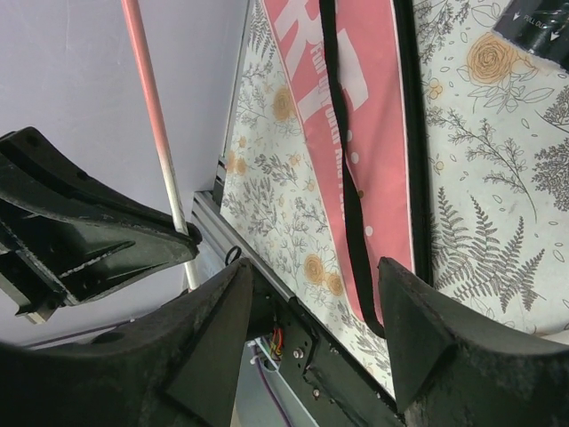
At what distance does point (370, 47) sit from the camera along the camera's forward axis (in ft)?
1.20

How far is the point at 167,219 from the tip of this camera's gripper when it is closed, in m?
0.13

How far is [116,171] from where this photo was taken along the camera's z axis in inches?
26.49

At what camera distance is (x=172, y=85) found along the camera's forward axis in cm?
65.0

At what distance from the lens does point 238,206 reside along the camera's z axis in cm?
63.3

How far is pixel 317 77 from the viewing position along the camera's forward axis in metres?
0.43

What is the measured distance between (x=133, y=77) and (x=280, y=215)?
0.32 m

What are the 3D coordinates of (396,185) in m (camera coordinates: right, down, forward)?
(0.104, -0.026, 0.352)

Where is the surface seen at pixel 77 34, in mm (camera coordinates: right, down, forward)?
(-281, -245, 549)

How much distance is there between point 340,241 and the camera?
0.41 metres

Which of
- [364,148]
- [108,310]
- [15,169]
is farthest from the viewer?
[108,310]

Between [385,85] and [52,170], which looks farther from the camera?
[385,85]

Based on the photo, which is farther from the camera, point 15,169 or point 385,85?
point 385,85

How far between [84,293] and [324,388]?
340 mm

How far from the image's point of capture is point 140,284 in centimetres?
80.8

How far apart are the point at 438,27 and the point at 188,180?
545mm

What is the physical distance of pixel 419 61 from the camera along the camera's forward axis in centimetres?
33.6

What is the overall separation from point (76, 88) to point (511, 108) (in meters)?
0.57

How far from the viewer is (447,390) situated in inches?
2.65

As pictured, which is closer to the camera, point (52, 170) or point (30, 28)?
point (52, 170)

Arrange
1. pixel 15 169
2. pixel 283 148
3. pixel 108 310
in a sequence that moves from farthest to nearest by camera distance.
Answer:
1. pixel 108 310
2. pixel 283 148
3. pixel 15 169

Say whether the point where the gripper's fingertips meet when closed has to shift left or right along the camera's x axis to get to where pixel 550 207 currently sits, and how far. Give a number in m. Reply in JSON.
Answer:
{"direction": "right", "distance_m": 0.179}

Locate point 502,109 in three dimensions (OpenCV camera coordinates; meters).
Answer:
(0.167, -0.079, 0.280)

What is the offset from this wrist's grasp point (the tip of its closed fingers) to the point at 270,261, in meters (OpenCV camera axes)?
(-0.031, 0.050, 0.419)

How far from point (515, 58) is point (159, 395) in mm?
315

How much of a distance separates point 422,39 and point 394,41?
2.5 cm

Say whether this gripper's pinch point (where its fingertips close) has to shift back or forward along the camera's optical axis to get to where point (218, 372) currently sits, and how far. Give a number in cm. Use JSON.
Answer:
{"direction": "back", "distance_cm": 4.7}
